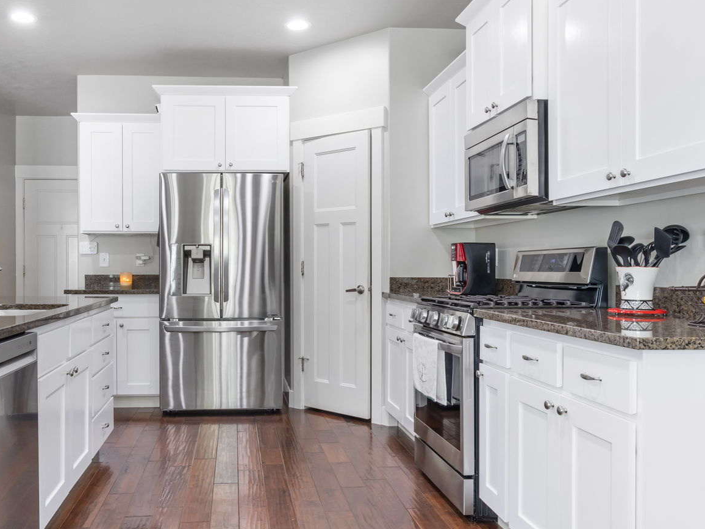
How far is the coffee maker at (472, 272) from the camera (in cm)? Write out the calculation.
Edges: (472, 242), (472, 295)
Real span ≈ 30.2 cm
Apparent span = 295 - 242 = 53 px
Focal length ≈ 610 px
Depth = focal length × real span / apparent span = 610 × 30.2 / 53 = 347.6 cm
